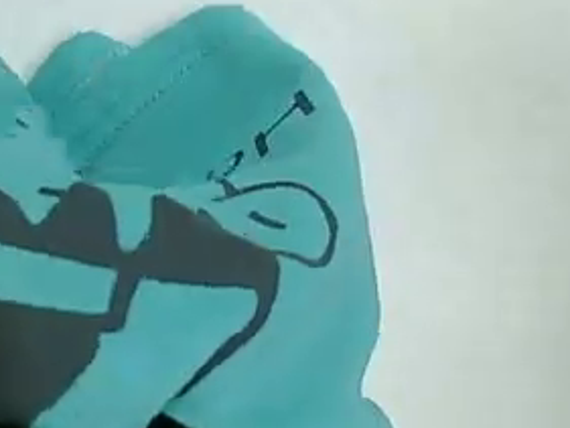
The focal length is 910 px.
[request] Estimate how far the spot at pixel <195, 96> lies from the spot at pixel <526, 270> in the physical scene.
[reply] 4.2 inches
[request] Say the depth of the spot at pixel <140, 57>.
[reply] 10.3 inches
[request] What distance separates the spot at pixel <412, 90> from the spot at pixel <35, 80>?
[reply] 4.4 inches
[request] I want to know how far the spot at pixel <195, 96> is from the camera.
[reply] 10.1 inches
